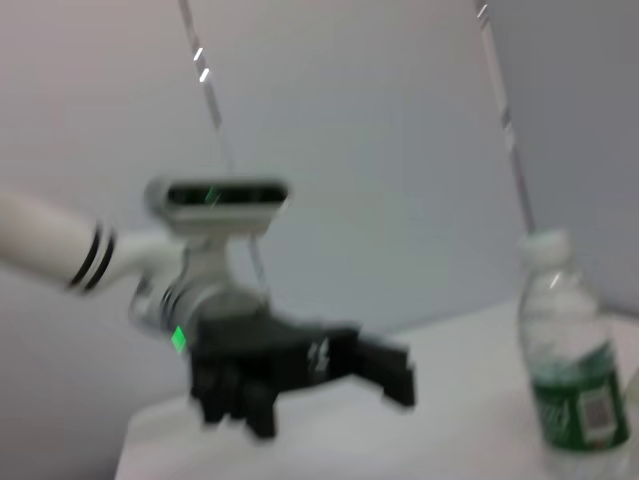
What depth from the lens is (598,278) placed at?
776 millimetres

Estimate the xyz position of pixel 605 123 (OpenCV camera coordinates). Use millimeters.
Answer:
(312, -132, 682)

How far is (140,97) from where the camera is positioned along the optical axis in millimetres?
776

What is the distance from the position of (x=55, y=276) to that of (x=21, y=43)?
423mm

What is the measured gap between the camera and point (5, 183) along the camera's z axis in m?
0.752

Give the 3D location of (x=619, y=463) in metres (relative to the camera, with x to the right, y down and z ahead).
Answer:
(0.193, 0.146, 0.401)

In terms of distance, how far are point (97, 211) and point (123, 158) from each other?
0.247 feet

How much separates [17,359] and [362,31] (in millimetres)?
621

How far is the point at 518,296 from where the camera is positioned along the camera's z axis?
903 mm

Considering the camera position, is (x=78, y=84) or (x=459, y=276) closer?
(x=78, y=84)

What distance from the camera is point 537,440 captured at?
1.603ft

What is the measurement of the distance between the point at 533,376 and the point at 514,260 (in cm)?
51.3

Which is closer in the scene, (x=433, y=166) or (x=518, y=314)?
(x=518, y=314)

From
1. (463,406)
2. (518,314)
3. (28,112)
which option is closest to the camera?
(518,314)

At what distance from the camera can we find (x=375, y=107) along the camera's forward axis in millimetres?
839

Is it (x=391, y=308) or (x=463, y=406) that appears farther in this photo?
(x=391, y=308)

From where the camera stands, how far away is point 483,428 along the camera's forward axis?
52.9 centimetres

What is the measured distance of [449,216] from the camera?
87.5cm

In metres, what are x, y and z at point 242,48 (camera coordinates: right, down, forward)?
(-0.110, -0.253, 0.797)

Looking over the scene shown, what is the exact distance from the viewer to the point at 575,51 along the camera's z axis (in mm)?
695

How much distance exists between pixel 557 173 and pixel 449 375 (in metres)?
0.317

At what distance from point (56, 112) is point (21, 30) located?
105 millimetres

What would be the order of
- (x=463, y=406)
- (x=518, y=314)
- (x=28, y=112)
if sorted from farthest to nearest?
(x=28, y=112), (x=463, y=406), (x=518, y=314)
